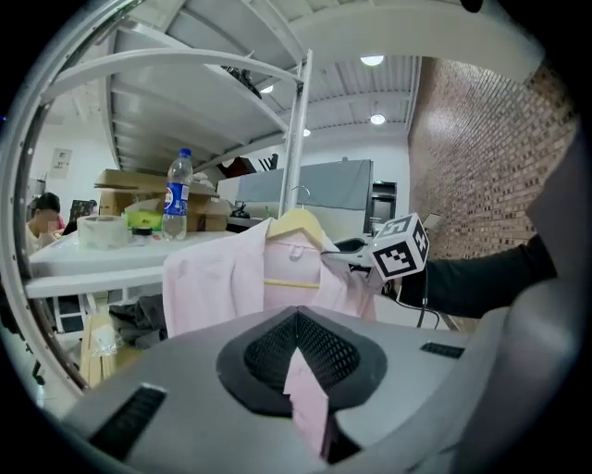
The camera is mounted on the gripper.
Question: Depth-wise, the surface at <331, 250> or the surface at <249, 184>: which comes first?
Answer: It's the surface at <331, 250>.

Question: hey which is further back, the surface at <185, 193> or the surface at <309, 183>
Answer: The farther one is the surface at <309, 183>.

Question: What's the straight distance from the surface at <263, 212> over to the surface at <191, 224>?
Answer: Around 1.63 metres.

Question: So how far away from us is the surface at <191, 224> in this picture?
Answer: 0.46 metres from the camera.

Question: Say the depth of the surface at <263, 212>.
Answer: Its depth is about 2.06 metres.

Question: How far back from the lens is the surface at <313, 120>?
Answer: Depth: 5.26 metres.

